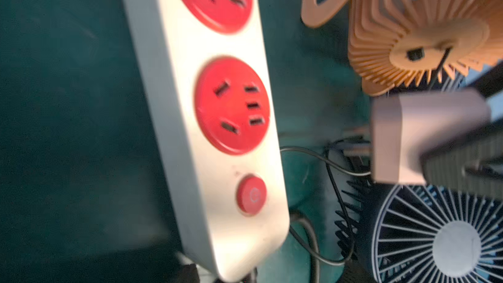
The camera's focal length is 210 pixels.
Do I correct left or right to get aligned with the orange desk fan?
right
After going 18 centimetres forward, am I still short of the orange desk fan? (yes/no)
No
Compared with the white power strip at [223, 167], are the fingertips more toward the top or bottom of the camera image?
Bottom
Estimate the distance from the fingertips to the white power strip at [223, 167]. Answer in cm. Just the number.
5.1
